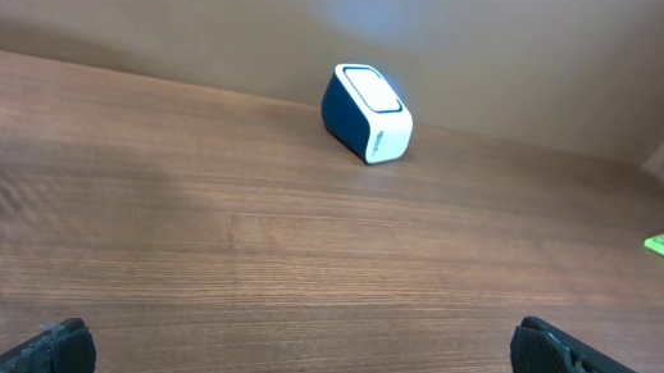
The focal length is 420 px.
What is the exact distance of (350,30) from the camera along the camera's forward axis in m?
0.601

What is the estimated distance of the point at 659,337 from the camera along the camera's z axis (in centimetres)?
44.2

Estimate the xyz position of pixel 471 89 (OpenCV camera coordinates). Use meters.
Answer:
(0.234, -0.165, 0.723)

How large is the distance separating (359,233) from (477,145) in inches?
16.07

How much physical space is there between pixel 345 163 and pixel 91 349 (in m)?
0.449

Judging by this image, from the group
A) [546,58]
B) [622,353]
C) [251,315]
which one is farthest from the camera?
[546,58]

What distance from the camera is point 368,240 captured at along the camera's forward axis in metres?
0.413

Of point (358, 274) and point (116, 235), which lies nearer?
point (116, 235)

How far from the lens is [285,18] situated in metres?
0.565

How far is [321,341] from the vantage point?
29.5 cm

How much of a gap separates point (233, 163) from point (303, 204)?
0.090 meters

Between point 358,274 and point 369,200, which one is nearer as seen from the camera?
point 358,274

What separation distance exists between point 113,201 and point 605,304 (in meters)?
0.505

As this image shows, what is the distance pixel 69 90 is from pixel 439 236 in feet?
1.475

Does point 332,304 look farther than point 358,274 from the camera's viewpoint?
No

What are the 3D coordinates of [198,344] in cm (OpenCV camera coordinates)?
(-8.7, 10.2, 26.1)

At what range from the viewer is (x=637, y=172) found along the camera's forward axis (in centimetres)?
92.8

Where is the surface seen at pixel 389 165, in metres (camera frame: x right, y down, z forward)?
(0.075, -0.027, 0.563)

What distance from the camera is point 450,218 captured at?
503mm

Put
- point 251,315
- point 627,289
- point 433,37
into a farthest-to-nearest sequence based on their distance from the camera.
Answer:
point 433,37 > point 627,289 > point 251,315

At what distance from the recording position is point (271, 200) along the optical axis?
41.4 cm

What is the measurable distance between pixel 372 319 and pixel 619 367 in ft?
0.882

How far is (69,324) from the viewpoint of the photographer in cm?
8.4
